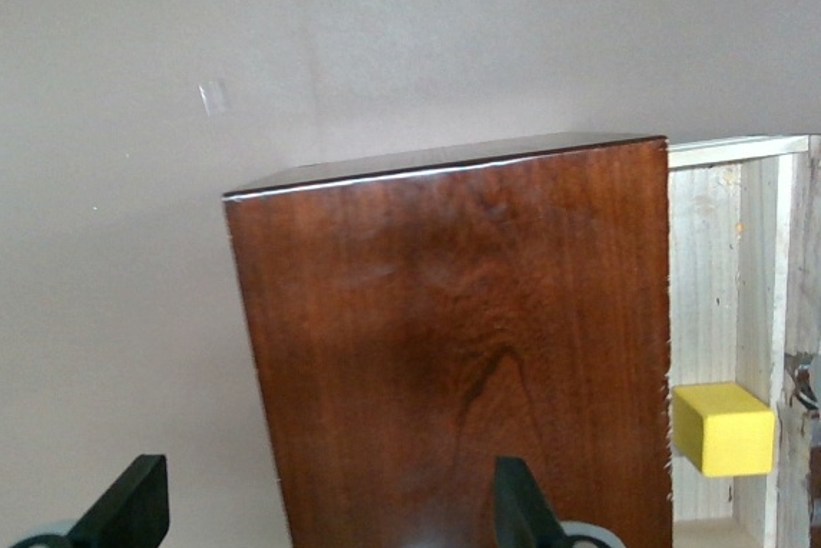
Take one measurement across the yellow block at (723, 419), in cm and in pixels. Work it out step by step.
True span ≈ 6.9 cm
Edge pixels: (723, 382), (723, 476)
Apparent span = 476 − 382 = 94 px
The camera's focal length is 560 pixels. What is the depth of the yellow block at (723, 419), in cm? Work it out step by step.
Distance = focal length × true span / apparent span = 560 × 6.9 / 94 = 41.1 cm
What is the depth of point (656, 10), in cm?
47.9
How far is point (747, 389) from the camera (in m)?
0.414
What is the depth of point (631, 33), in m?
0.484
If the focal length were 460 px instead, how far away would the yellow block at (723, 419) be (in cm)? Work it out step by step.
Distance = focal length × true span / apparent span = 460 × 6.9 / 94 = 33.8 cm
